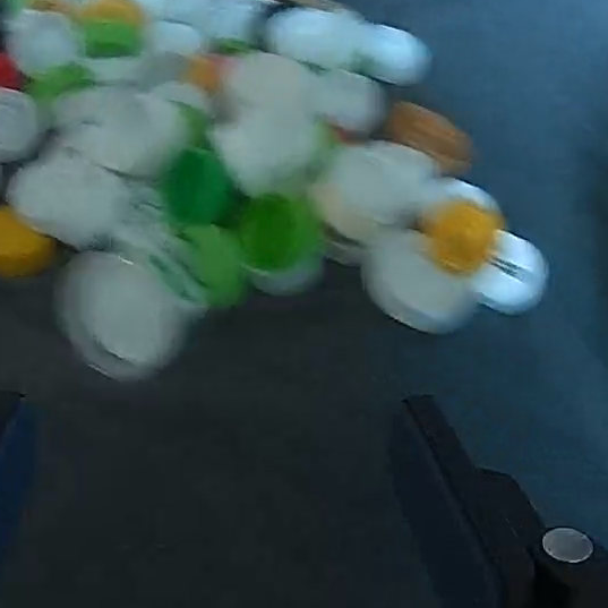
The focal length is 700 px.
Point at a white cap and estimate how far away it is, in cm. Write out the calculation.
Location: (121, 322)
Opposite edges: (72, 260), (161, 367)
Size in the image = sqrt((161 - 72)**2 + (367 - 260)**2) = 139 px
Physical size ~ 5.0 cm
Depth = focal length * physical size / size in the image = 700 * 5.0 / 139 = 25.2 cm
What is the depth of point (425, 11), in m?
0.38
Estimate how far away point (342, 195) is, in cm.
24.6
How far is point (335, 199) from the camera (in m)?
0.25
